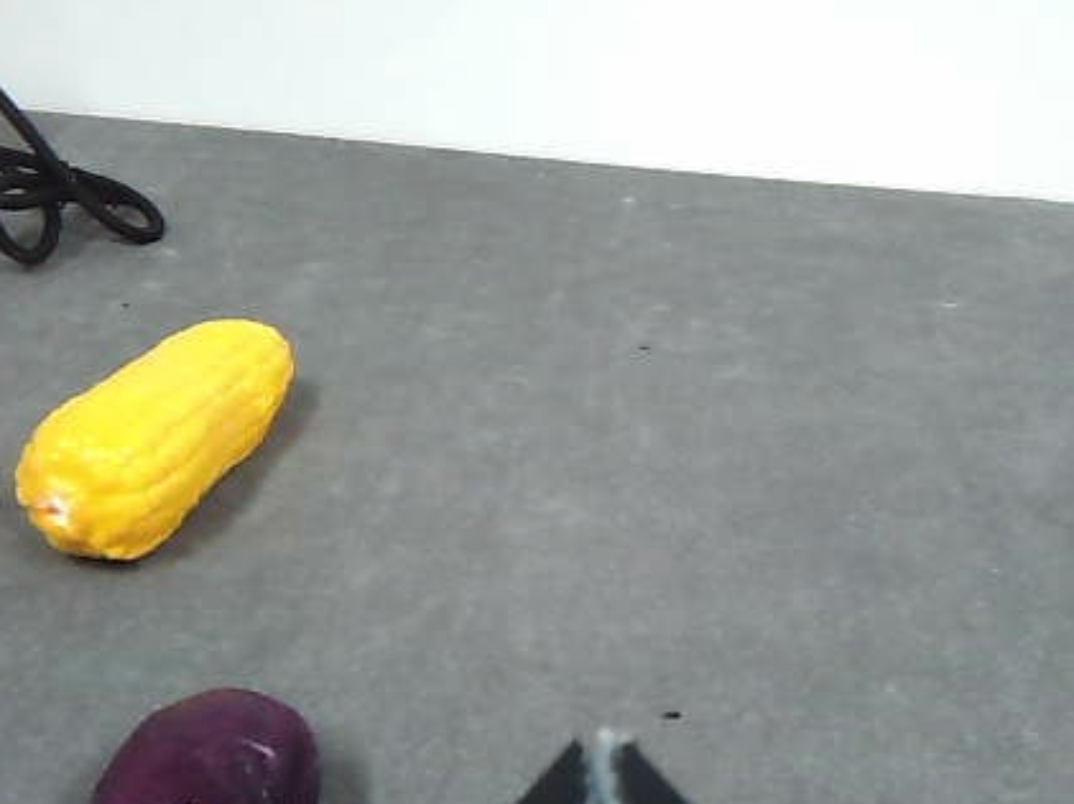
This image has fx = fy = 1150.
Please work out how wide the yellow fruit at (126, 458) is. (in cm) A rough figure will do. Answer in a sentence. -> The breadth of the yellow fruit at (126, 458) is about 5 centimeters.
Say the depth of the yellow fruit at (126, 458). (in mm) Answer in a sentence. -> Relative to the camera, the yellow fruit at (126, 458) sits at a depth of 327 millimeters.
